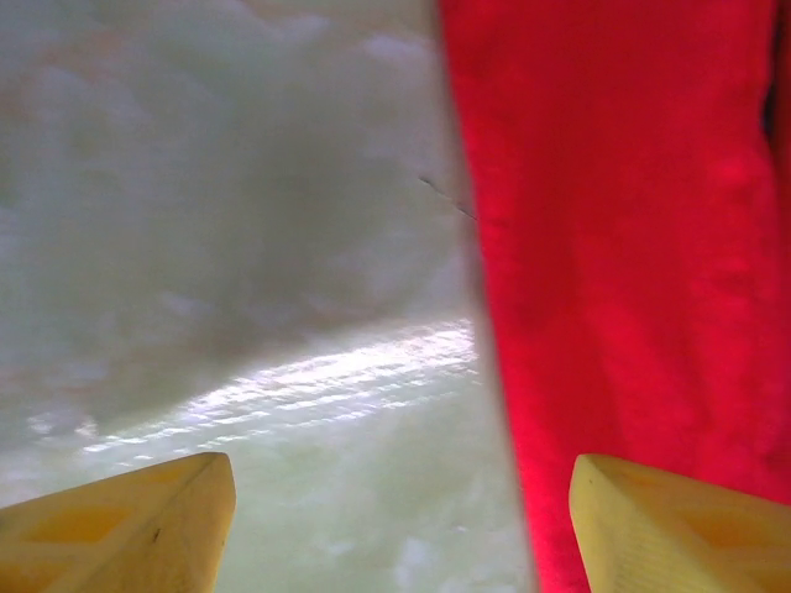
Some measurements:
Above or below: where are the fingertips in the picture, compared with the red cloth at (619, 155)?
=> below
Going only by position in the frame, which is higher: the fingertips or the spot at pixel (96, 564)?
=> the fingertips
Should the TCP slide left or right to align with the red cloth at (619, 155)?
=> right
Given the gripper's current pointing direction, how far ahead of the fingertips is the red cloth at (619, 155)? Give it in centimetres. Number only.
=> 6.8
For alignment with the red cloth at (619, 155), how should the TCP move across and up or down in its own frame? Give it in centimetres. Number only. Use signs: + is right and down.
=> [5.9, -4.1]
